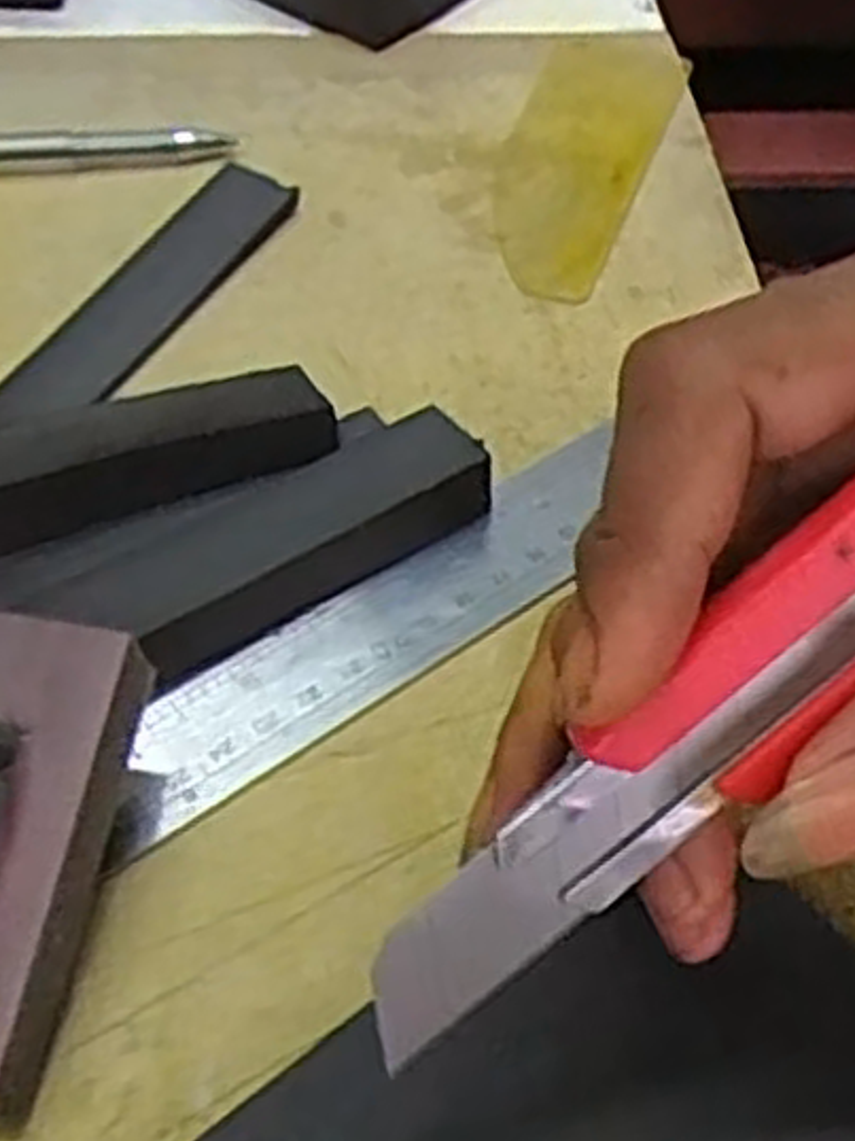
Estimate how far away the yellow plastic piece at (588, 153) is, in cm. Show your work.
Edge pixels: (646, 34), (527, 297)
True size ≈ 8.1 cm
Size in pixels = sqrt((646 - 527)^2 + (297 - 34)^2) = 289 px
Focal length ≈ 1400 px
Depth = focal length * true size / size in pixels = 1400 * 8.1 / 289 = 39.2 cm
